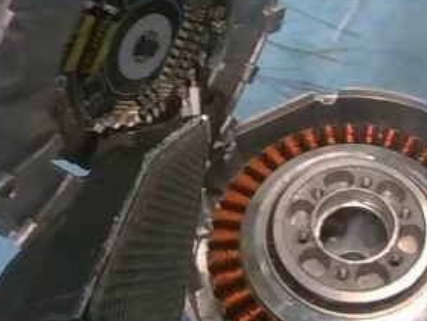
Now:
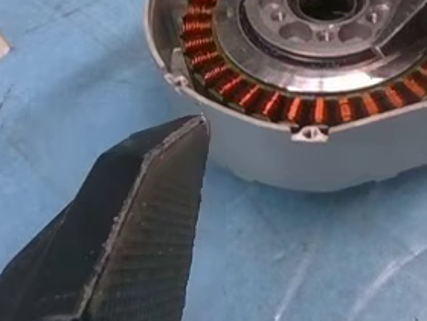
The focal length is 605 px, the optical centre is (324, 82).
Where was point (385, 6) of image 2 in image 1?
[414, 224]
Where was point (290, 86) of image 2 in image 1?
out of view
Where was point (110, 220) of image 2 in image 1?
on the gripper
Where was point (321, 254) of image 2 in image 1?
out of view
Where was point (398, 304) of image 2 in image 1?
out of view
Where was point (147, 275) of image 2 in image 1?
on the gripper
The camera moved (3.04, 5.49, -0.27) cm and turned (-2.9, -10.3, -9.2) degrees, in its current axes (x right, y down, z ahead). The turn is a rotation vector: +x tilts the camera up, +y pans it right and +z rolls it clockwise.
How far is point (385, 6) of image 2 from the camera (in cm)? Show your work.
Same point in image 1: (414, 224)
Lens distortion: small
With the camera's turn undone = (414, 224) rotated by (2.9, 10.3, 9.2) degrees = (505, 219)
Shift in y = 219 - 6 = 213 px
Pixels from centre = 219 - 82 = 137 px
Depth = (focal length * move down - pixels from centre * move ahead) / shift = (605 * 5.49 - 137 * (-0.27)) / 213 = (3321.45 - (-36.99)) / 213 = 3358.44 / 213 = 15.8 cm
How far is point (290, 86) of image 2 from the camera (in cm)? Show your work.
Same point in image 1: out of view, so can't triangulate
Estimated depth ≈ 14.5 cm
